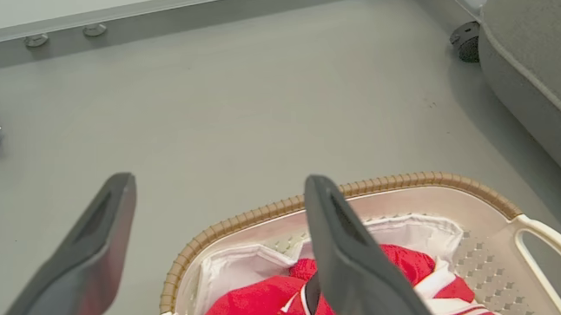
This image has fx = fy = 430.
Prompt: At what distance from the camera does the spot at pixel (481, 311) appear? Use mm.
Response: about 349 millimeters

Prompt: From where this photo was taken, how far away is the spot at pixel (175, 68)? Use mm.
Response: about 677 millimeters

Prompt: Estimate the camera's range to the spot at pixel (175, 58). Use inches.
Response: about 27 inches

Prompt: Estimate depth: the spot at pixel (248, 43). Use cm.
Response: about 73 centimeters

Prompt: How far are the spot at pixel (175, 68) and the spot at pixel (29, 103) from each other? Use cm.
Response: about 24 centimeters

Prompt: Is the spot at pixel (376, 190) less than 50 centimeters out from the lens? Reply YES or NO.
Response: YES

